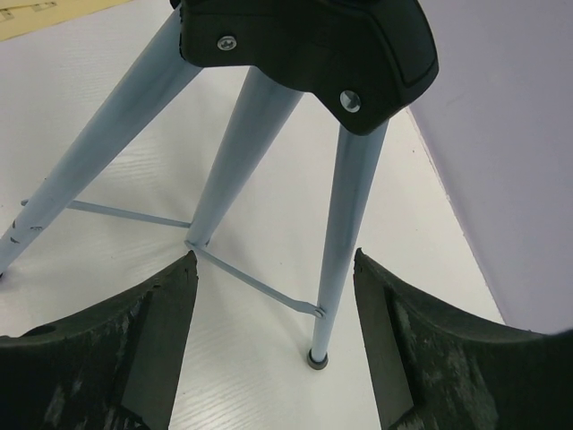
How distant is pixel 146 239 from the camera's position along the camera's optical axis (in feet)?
1.056

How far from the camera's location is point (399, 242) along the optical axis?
41.9cm

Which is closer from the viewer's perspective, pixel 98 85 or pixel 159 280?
pixel 159 280

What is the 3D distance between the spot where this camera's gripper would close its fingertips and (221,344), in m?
0.203

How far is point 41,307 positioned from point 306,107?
336 millimetres

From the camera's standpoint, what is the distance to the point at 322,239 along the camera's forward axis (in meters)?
0.385

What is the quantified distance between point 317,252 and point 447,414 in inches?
12.24

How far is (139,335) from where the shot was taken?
0.296 feet

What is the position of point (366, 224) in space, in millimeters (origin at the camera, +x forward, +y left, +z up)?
(410, -90, -9)

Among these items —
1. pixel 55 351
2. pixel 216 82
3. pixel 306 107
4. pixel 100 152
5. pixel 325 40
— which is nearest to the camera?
pixel 55 351

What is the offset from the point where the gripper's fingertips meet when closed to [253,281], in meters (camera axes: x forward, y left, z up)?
(0.196, 0.028, -0.044)

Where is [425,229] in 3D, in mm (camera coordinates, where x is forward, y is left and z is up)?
(438, -171, -16)

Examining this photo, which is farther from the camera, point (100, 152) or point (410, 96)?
point (100, 152)

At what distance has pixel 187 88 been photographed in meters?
0.379

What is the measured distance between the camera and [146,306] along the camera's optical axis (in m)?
0.095

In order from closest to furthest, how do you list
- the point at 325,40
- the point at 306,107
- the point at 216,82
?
the point at 325,40, the point at 216,82, the point at 306,107

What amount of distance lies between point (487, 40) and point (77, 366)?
460 mm

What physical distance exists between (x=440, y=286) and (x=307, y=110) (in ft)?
0.871

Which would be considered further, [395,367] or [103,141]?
[103,141]

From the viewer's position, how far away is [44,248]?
292 mm

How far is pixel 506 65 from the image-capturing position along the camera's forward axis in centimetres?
36.8

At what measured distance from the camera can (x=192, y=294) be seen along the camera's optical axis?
140mm

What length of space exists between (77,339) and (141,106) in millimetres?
70

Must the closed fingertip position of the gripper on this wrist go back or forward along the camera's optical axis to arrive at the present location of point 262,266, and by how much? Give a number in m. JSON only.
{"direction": "forward", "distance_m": 0.203}

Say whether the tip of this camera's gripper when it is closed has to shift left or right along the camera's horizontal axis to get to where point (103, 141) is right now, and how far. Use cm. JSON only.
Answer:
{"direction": "left", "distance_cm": 5.7}

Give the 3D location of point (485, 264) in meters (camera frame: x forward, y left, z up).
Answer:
(0.448, -0.253, -0.061)

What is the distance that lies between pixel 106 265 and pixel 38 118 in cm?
15.1
